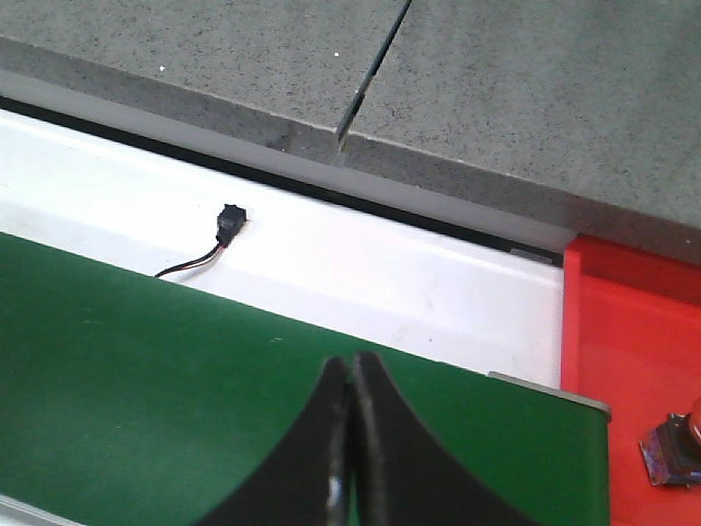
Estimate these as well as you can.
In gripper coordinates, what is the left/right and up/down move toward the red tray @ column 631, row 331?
9.3 inches right and 6.1 inches down.
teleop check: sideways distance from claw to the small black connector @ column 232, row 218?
4.3 inches left.
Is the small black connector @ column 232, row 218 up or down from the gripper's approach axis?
Down.
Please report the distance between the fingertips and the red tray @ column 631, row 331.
~16.6 inches.
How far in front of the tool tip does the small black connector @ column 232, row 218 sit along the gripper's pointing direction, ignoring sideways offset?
~14.5 inches.
